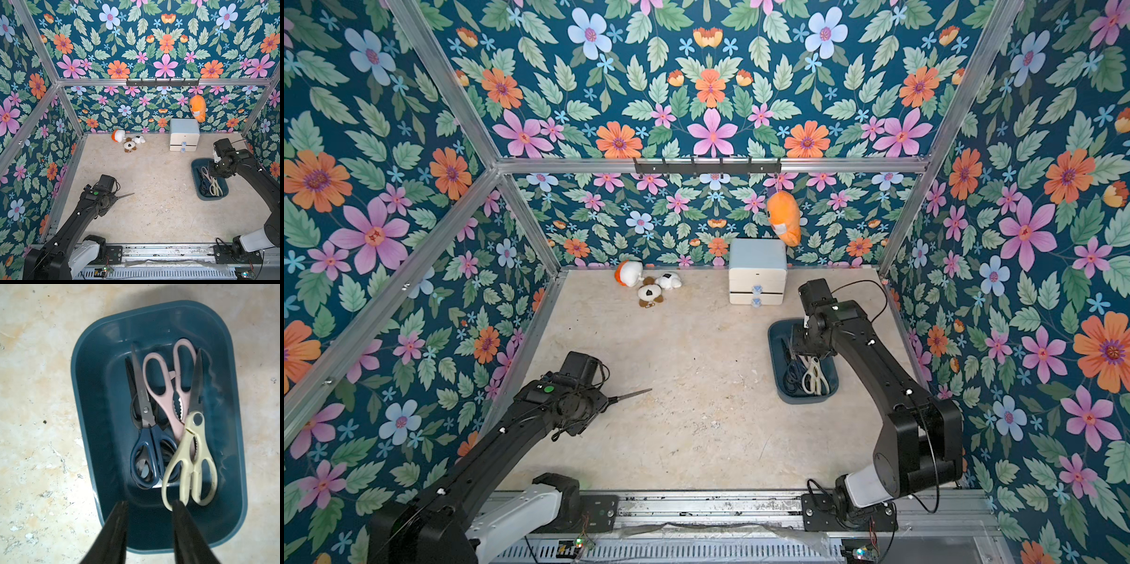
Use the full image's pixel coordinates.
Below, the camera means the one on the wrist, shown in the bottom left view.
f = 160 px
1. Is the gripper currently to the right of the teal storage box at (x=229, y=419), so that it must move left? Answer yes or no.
no
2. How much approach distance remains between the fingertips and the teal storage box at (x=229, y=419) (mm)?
around 90 mm
